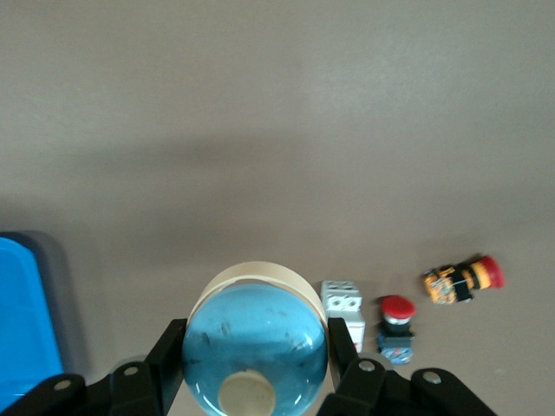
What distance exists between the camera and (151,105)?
354 millimetres

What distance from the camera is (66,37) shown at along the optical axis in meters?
0.339

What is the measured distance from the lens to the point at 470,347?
42.2cm

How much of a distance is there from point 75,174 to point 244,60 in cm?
22.8

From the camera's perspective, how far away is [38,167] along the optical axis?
37.5 centimetres

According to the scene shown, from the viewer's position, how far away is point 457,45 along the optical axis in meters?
0.331

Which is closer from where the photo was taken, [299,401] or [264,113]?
[299,401]

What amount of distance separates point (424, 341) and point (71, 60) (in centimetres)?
51.8

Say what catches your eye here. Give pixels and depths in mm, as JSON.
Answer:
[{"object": "blue bell", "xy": [257, 338], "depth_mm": 115}]

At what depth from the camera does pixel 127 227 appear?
0.391 meters

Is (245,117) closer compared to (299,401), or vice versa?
(299,401)

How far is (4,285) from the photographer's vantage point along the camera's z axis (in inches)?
16.28

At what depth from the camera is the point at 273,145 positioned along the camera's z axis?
0.362 metres

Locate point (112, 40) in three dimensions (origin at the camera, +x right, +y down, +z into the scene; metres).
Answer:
(-0.170, -0.172, 0.338)

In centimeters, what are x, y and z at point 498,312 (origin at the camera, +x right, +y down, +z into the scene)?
(26.9, 12.7, 40.8)

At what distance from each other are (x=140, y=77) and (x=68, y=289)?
27.4 centimetres

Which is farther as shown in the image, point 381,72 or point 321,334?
point 381,72

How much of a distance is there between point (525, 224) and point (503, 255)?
0.042 m
